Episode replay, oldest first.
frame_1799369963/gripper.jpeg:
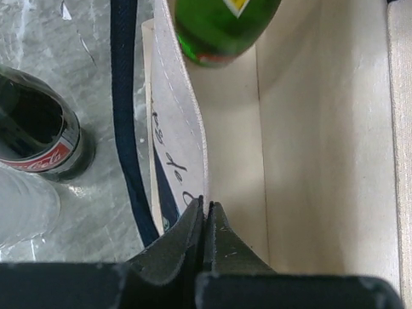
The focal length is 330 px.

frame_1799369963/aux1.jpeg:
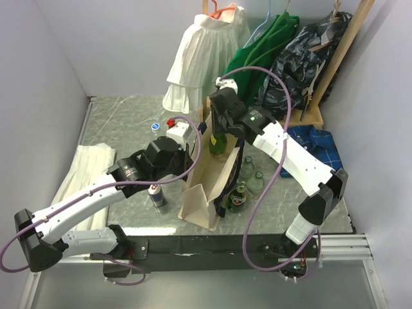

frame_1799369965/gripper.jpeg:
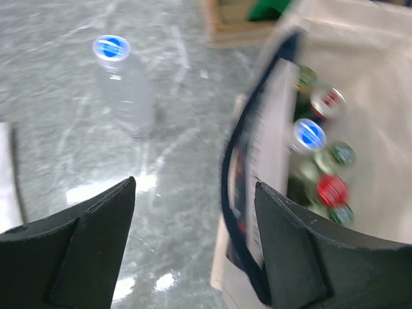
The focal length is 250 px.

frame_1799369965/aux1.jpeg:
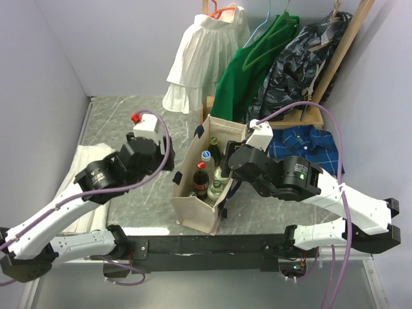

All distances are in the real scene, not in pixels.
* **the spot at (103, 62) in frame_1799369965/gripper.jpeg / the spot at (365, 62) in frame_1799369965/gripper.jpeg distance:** 30.6 cm.
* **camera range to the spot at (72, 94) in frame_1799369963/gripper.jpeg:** 36.8 cm.
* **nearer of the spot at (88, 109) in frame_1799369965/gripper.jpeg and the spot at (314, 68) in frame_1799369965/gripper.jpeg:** The spot at (314, 68) in frame_1799369965/gripper.jpeg.
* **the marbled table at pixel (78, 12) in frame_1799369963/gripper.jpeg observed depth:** 38.3 cm.
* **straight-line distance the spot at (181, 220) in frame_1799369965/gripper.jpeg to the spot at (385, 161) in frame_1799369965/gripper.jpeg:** 30.5 cm.
